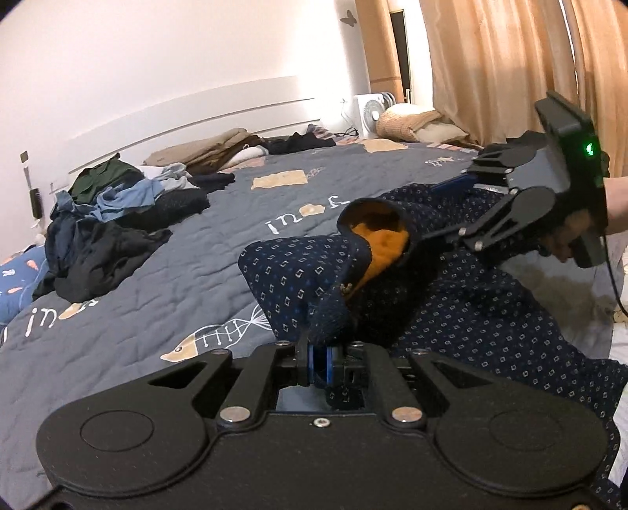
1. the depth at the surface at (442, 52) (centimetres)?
Approx. 133.8 centimetres
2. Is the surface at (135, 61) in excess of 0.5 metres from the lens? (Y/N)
Y
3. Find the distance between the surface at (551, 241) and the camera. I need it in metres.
Approx. 0.216 metres
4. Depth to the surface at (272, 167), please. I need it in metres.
Approx. 1.194 metres
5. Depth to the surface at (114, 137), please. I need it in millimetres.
Approx. 1310 millimetres
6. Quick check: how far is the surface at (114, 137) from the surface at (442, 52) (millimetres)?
Approx. 2025 millimetres
